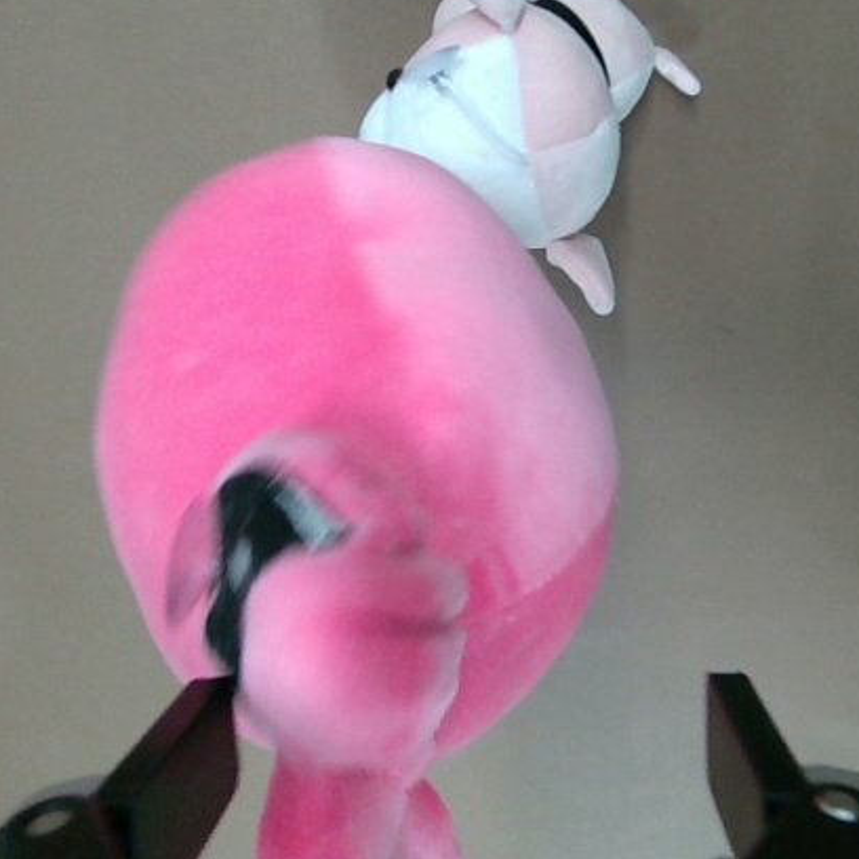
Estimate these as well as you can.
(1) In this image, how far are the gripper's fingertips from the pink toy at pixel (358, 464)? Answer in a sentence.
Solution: The pink toy at pixel (358, 464) is located 2 in from the end effector's fingertips.
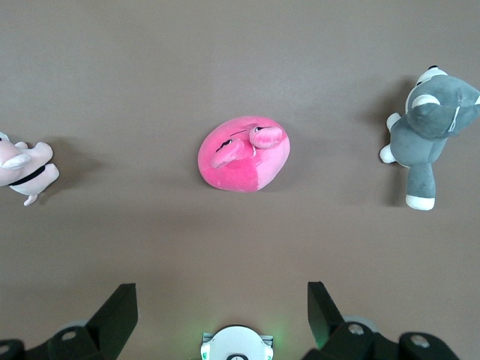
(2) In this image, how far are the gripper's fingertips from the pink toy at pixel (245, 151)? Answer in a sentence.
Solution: The pink toy at pixel (245, 151) is located 14 in from the end effector's fingertips.
